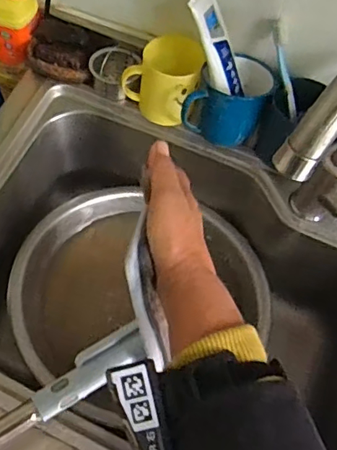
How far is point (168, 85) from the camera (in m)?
0.620
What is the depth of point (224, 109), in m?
0.599
